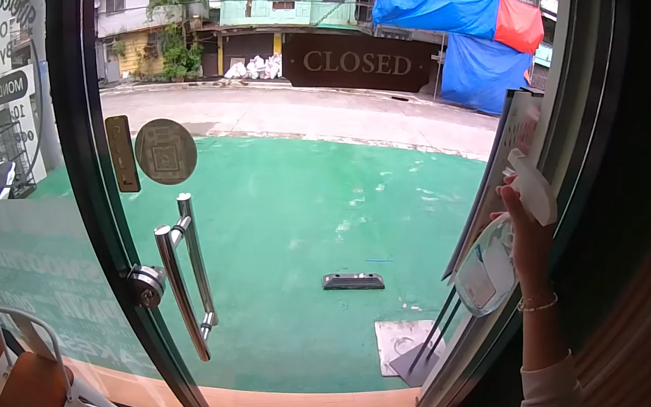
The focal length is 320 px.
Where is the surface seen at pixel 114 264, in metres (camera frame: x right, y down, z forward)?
(-0.459, 0.126, 0.575)

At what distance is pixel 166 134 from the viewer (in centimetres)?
48.5

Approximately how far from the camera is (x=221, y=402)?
1295 mm

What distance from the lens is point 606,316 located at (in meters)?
0.54

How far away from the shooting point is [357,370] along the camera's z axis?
170.2 cm

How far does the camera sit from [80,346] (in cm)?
84.4

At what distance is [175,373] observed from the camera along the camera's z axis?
0.83m

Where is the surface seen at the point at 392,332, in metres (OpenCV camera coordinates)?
(0.448, 0.863, 1.995)

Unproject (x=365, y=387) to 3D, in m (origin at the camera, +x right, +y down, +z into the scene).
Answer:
(0.226, 1.037, 1.586)

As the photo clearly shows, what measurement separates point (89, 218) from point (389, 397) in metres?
1.57

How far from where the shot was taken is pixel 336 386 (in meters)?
1.58

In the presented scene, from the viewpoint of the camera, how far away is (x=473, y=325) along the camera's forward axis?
1.05m

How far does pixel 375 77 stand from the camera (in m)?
0.44
